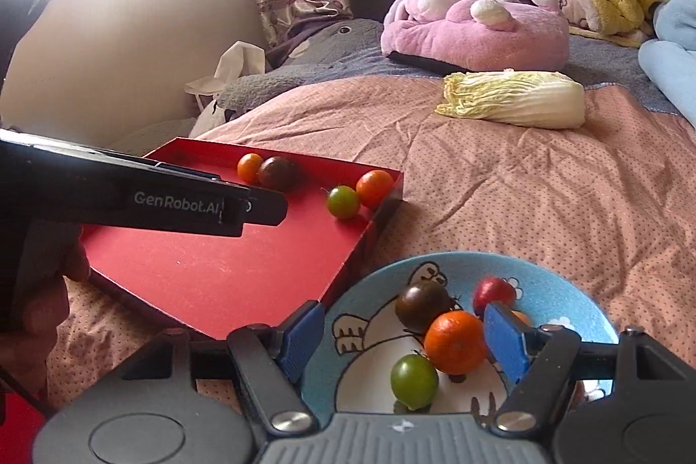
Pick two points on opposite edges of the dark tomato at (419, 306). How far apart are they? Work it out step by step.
Real size ≈ 3.9 cm
Edge pixels: (401, 323), (444, 285)
Size in the image = √((444 - 401)² + (323 - 285)²) = 57 px
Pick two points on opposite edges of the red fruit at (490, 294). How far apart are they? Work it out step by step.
Real size ≈ 3.1 cm
Edge pixels: (472, 300), (515, 288)
Size in the image = √((515 - 472)² + (300 - 288)²) = 45 px
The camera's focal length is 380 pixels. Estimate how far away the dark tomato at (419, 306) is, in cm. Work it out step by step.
Depth = focal length · real size / size in the image = 380 · 3.9 / 57 = 26.0 cm
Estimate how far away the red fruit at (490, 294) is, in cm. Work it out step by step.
Depth = focal length · real size / size in the image = 380 · 3.1 / 45 = 26.2 cm
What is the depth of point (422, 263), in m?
0.288
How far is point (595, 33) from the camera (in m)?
0.963
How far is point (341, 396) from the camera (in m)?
0.215
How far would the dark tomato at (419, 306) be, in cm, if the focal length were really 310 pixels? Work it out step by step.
Depth = focal length · real size / size in the image = 310 · 3.9 / 57 = 21.2 cm
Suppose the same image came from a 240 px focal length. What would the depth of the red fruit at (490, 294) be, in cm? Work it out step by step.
Depth = focal length · real size / size in the image = 240 · 3.1 / 45 = 16.5 cm
